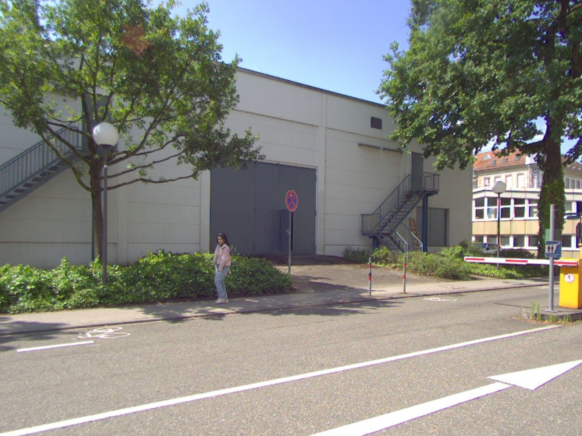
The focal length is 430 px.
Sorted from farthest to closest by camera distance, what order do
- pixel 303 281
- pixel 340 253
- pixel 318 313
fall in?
pixel 340 253, pixel 303 281, pixel 318 313

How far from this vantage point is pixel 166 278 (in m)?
10.4

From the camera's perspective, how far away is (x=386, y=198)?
24.9m

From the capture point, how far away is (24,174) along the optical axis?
14170 mm

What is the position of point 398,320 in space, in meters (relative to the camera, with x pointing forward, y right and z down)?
(8.11, 1.99, 1.84)

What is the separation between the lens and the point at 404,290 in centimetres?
1276

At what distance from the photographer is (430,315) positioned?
8.72m

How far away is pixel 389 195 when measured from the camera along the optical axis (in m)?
25.0

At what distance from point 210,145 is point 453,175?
20658 mm

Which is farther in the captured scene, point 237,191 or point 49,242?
point 237,191

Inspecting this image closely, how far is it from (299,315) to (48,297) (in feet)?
17.3

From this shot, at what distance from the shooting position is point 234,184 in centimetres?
1922

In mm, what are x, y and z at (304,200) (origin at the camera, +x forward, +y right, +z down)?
(21423, 642, -840)

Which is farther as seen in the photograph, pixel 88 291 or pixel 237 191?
pixel 237 191

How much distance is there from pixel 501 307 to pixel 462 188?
2031cm

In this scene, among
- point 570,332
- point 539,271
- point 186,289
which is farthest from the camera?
point 539,271

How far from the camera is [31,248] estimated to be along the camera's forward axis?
1438cm

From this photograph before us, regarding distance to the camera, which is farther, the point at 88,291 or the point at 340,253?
the point at 340,253

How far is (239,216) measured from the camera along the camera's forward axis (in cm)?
1934

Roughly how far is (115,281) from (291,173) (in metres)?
12.4

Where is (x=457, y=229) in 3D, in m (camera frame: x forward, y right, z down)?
(28.39, 10.63, 0.72)

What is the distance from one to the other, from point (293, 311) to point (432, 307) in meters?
3.25

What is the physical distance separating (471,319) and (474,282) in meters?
7.53
